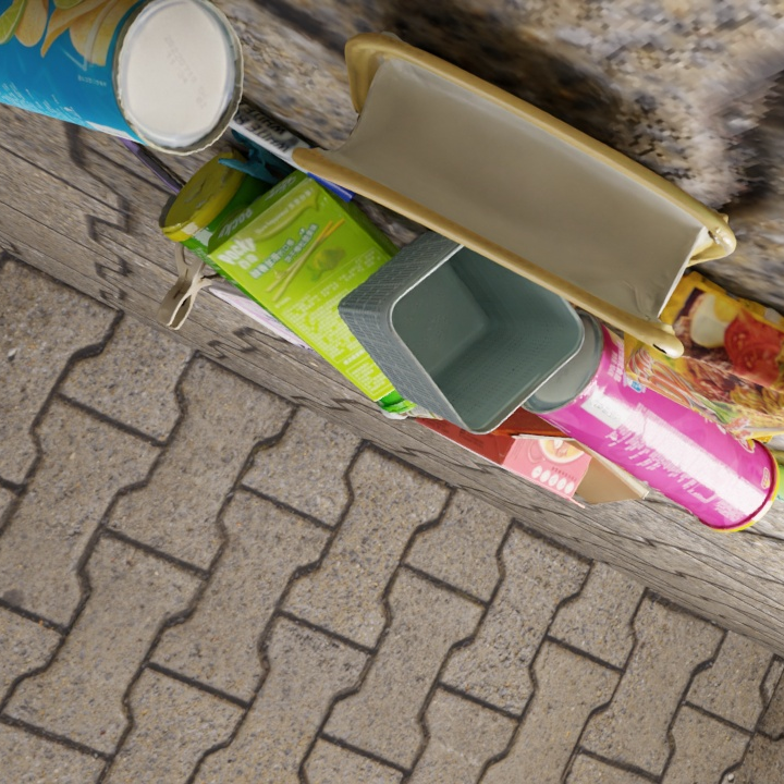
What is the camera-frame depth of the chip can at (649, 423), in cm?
65.1
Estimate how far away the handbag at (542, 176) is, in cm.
42.9
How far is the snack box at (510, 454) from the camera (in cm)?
85.7
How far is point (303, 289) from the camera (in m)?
0.621
